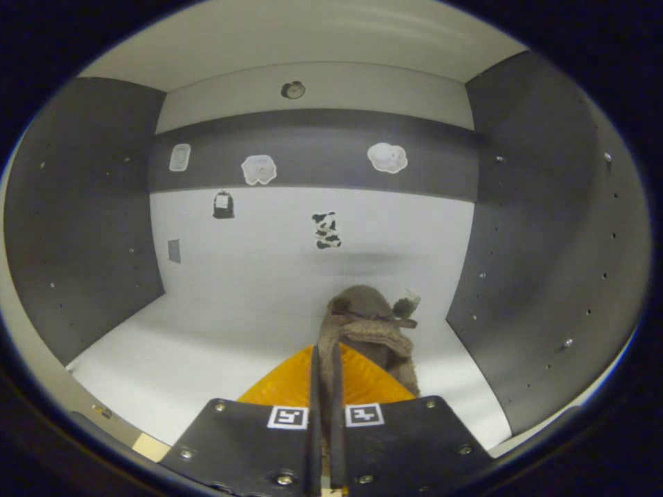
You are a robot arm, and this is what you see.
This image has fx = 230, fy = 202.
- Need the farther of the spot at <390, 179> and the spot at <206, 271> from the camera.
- The spot at <206, 271>.
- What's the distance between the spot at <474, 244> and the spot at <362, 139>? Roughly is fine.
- 21 centimeters.
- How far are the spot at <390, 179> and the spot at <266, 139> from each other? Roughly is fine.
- 16 centimeters.
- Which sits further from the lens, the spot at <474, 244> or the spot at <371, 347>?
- The spot at <474, 244>.
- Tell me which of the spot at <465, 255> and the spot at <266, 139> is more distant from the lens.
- The spot at <465, 255>.
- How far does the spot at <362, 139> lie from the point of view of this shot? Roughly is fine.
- 23 centimeters.
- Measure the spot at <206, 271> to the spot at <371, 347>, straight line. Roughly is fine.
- 27 centimeters.
